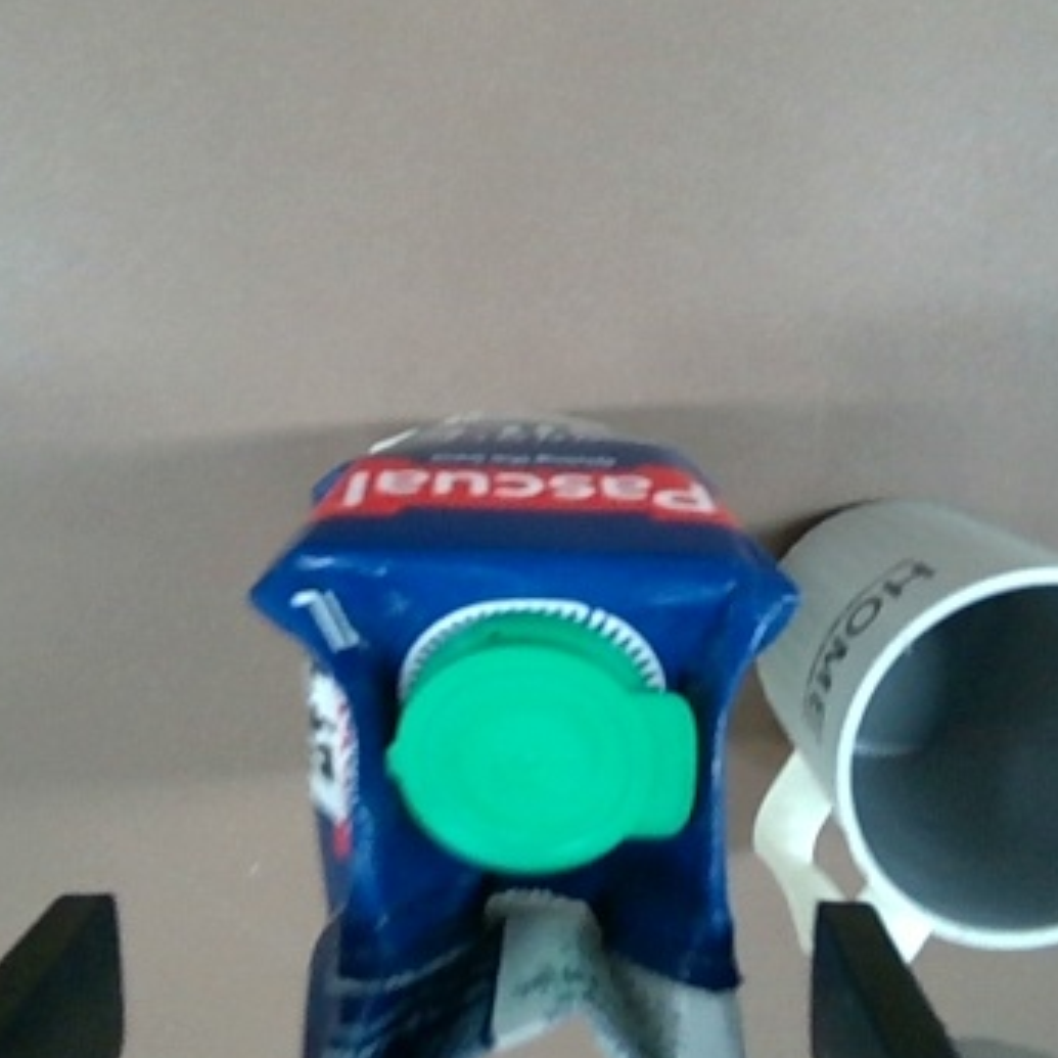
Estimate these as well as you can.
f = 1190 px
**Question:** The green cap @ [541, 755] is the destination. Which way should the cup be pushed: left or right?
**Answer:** left

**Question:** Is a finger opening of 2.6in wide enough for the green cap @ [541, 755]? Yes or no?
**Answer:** yes

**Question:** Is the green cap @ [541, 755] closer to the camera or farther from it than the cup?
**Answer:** closer

